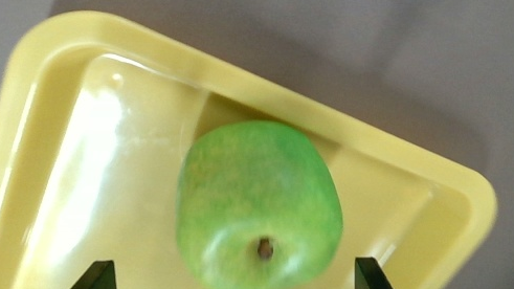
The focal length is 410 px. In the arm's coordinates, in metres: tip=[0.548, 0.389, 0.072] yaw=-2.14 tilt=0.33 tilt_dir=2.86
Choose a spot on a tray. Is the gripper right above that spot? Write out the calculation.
Tray: at (106, 102)
Going straight down, the gripper lands at: (235, 250)
Gap right in the image ≈ -0.060 m
Gap up in the image ≈ 0.046 m
Image right, in the arm's axes = (cos(yaw), sin(yaw)) = (cos(-2.14), sin(-2.14)) = (-0.539, -0.842)
Image up, in the arm's axes = (-sin(yaw), cos(yaw)) = (0.842, -0.539)
Move = gap right * image right + gap up * image up = -0.060 * (-0.539, -0.842) + 0.046 * (0.842, -0.539) = (0.071, 0.026) m
Goal = tip + move = (0.548, 0.389) + (0.071, 0.026) = (0.619, 0.415) m
Distance to move = sqrt(0.071^2 + 0.026^2) = 0.076 m
Lined up (within 0.02 m)? 0.076 >= 0.02, so no
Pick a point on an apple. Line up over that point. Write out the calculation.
Apple: at (259, 212)
Going straight down, the gripper lands at: (235, 250)
Gap right in the image ≈ 0.010 m
Gap up in the image ≈ 0.018 m
Image right, in the arm's axes = (cos(yaw), sin(yaw)) = (cos(-2.14), sin(-2.14)) = (-0.539, -0.842)
Image up, in the arm's axes = (-sin(yaw), cos(yaw)) = (0.842, -0.539)
Move = gap right * image right + gap up * image up = 0.010 * (-0.539, -0.842) + 0.018 * (0.842, -0.539) = (0.010, -0.018) m
Goal = tip + move = (0.548, 0.389) + (0.010, -0.018) = (0.558, 0.371) m
Distance to move = sqrt(0.010^2 + (-0.018)^2) = 0.021 m
Lined up before the move (within 0.02 m)? 0.021 >= 0.02, so no
